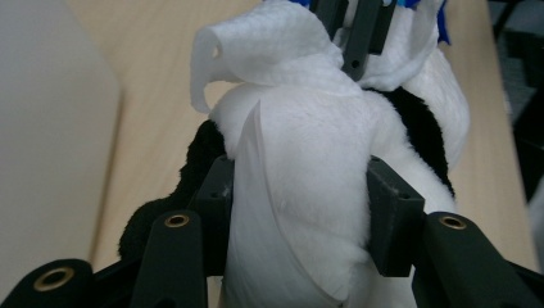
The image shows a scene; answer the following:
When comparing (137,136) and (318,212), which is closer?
(318,212)

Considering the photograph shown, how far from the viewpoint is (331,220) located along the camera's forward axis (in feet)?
0.268

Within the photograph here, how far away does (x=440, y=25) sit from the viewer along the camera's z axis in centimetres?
26.8

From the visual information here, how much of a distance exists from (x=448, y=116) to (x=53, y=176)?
0.778ft

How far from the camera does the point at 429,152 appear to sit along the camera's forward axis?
10.9 centimetres

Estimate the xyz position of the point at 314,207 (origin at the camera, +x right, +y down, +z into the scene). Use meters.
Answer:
(0.012, 0.015, 0.081)

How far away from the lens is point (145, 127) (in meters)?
0.278

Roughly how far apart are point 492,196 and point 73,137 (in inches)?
12.75

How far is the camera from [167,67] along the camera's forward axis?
1.053ft

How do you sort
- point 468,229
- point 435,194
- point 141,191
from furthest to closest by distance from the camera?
point 141,191, point 435,194, point 468,229

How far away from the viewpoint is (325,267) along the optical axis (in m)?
0.079

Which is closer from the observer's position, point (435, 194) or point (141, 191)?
point (435, 194)

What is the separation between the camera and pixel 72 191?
196 mm

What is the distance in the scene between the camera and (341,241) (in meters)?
0.081

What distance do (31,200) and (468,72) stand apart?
383 mm

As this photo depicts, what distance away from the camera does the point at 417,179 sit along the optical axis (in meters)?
0.098

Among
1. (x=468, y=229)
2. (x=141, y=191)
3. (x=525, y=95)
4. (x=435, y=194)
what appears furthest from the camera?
(x=525, y=95)

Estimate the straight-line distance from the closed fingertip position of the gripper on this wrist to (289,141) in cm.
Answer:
3.0

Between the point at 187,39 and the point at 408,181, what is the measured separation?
328 millimetres

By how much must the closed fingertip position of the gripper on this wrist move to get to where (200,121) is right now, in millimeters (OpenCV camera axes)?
(-81, -40, 163)

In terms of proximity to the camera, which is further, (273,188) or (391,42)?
(391,42)

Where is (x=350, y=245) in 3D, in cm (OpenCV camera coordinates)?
(2.3, 2.7, 8.2)

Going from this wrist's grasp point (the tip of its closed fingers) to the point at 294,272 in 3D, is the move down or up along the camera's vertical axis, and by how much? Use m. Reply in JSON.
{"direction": "down", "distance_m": 0.025}

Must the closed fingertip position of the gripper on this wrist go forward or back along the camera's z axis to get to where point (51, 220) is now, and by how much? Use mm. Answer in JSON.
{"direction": "forward", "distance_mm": 63}

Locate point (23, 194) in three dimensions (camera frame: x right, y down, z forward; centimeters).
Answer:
(-14.3, 2.3, 15.9)

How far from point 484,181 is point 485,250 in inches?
8.24

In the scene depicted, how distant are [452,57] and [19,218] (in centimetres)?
39.0
